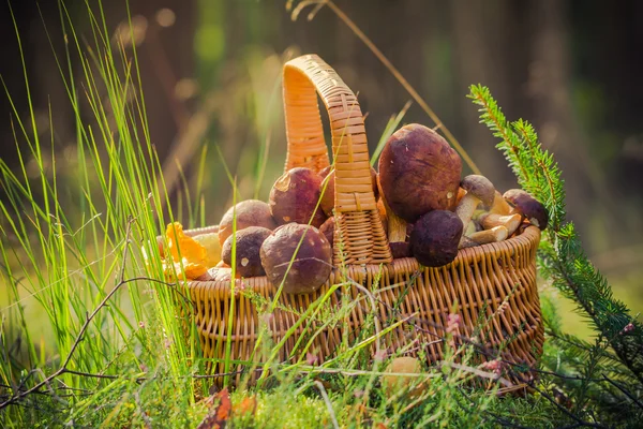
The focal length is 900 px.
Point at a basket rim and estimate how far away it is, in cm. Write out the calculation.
Position in the image: (391, 267)
Edge pixels: (189, 283), (539, 241)
Size in pixels = √((539 - 189)² + (283 - 241)²) = 353 px
Real size ≈ 35.0 cm
Distance = focal length · real size / size in pixels = 900 · 35.0 / 353 = 89.2 cm
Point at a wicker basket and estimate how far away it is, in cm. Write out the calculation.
Position in the image: (372, 254)
Edge pixels: (189, 232), (539, 348)
Size in pixels = √((539 - 189)² + (348 - 232)²) = 369 px
Real size ≈ 36.2 cm
Distance = focal length · real size / size in pixels = 900 · 36.2 / 369 = 88.3 cm
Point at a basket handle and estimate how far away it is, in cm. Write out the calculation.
Position in the image: (344, 149)
Edge pixels: (301, 57), (372, 263)
Size in pixels = √((372 - 301)² + (263 - 57)²) = 218 px
Real size ≈ 21.2 cm
Distance = focal length · real size / size in pixels = 900 · 21.2 / 218 = 87.5 cm
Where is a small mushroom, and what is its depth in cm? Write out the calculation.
Position in the image: (301, 261)
Edge pixels: (270, 235), (325, 282)
Size in pixels = √((325 - 270)² + (282 - 235)²) = 72 px
Real size ≈ 6.8 cm
Distance = focal length · real size / size in pixels = 900 · 6.8 / 72 = 85.0 cm
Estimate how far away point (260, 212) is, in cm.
98.3
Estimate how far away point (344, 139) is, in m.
0.873
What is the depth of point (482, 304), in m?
0.886
